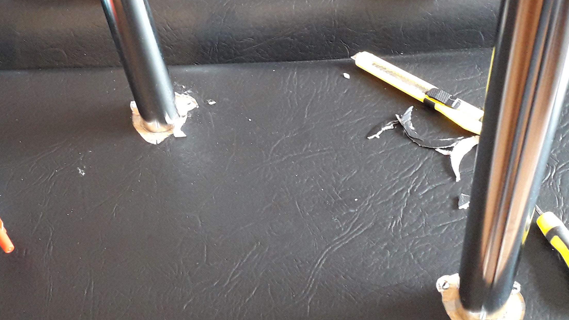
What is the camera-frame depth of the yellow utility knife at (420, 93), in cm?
64.3
